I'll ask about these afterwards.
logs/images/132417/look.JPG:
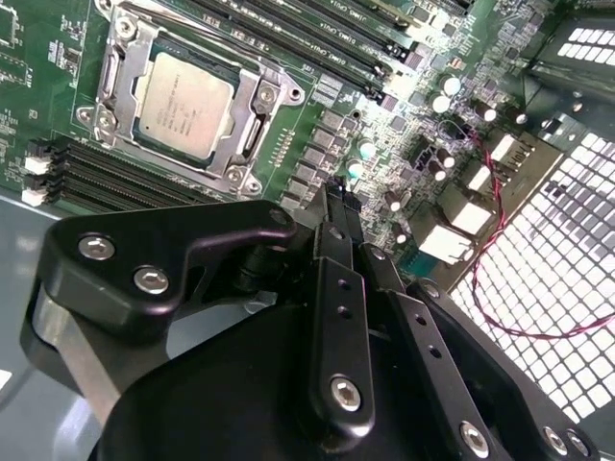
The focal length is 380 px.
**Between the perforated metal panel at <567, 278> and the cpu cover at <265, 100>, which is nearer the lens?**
The perforated metal panel

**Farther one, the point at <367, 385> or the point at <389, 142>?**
The point at <389, 142>

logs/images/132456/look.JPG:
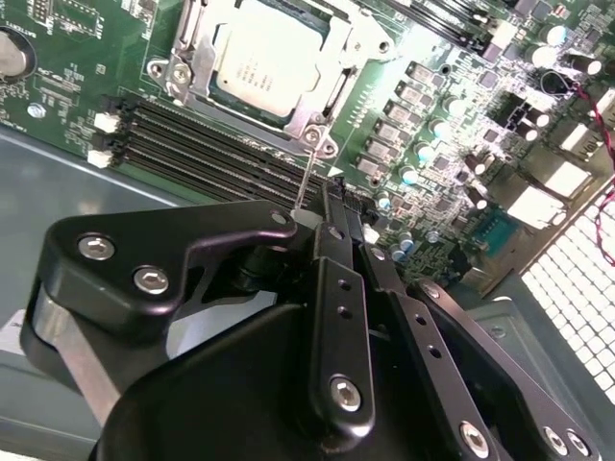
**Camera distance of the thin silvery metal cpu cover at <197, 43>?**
17.2 cm

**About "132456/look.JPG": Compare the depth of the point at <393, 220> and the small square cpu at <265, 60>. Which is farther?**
The point at <393, 220>

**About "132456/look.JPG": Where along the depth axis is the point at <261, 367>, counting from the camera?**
7.0 cm

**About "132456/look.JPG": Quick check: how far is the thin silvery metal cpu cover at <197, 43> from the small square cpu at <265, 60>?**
3.1 cm

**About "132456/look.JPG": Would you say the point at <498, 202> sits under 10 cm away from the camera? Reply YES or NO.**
NO

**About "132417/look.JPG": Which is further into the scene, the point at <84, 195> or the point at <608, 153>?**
The point at <84, 195>

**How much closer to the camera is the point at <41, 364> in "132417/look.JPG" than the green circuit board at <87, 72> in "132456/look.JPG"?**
10.8 cm

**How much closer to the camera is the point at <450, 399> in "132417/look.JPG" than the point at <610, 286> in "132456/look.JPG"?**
8.5 cm

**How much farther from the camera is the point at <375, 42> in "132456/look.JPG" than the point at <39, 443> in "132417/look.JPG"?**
4.2 cm

